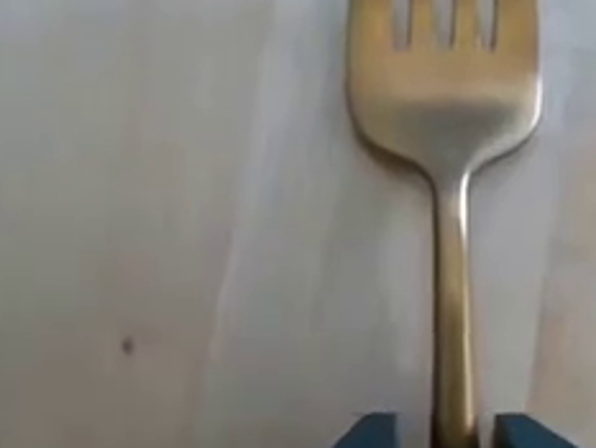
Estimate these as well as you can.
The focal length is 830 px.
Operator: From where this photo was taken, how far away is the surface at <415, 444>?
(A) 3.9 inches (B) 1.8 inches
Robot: (A)
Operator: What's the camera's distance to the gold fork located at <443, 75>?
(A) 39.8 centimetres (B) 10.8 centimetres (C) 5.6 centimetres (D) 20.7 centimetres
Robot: (B)
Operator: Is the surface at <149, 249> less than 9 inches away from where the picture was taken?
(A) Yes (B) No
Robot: (A)
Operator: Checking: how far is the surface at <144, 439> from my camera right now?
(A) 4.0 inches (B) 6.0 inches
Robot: (A)
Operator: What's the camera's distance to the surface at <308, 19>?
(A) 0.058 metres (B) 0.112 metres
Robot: (B)
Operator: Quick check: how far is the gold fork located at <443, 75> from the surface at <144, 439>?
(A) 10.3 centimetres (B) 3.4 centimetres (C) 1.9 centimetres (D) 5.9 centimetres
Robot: (D)
